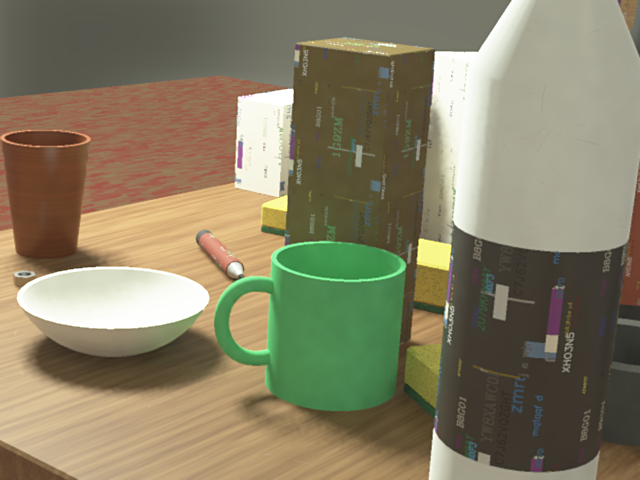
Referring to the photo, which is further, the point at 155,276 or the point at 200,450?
the point at 155,276

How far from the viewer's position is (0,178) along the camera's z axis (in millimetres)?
4362

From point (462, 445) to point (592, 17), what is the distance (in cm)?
22.2

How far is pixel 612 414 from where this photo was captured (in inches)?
28.09

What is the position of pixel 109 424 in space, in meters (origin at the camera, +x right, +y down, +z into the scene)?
(-0.126, 0.110, 0.701)

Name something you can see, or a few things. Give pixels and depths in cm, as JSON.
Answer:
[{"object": "cup", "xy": [45, 190], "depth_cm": 98.4}, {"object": "box", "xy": [360, 148], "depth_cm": 78.5}]

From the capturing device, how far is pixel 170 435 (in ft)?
2.269

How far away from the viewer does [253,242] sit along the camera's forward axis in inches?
43.17

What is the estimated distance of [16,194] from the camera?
3.254 ft

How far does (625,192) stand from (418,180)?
28.0 centimetres

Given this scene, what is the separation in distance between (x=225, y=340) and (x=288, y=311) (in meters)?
0.047

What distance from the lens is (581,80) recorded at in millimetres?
534

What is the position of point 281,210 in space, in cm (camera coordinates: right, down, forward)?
(-3.7, -2.8, 111.6)

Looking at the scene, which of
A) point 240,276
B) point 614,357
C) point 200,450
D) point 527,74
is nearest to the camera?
point 527,74

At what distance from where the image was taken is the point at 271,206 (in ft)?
3.680

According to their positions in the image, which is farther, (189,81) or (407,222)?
(189,81)

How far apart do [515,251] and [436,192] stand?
0.491 metres

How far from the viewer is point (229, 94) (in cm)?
659.7
